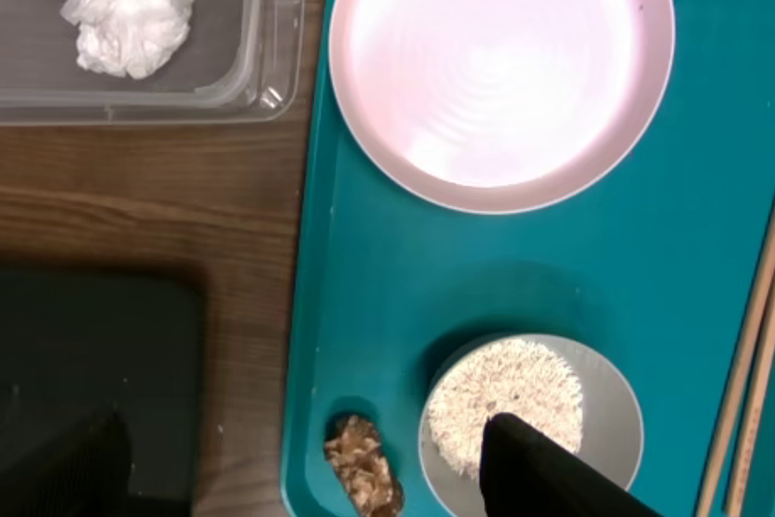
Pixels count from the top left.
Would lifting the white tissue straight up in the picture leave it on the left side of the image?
yes
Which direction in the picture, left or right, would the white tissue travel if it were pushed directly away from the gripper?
left
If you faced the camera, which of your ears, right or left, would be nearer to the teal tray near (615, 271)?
left
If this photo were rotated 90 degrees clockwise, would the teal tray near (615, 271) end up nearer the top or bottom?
bottom
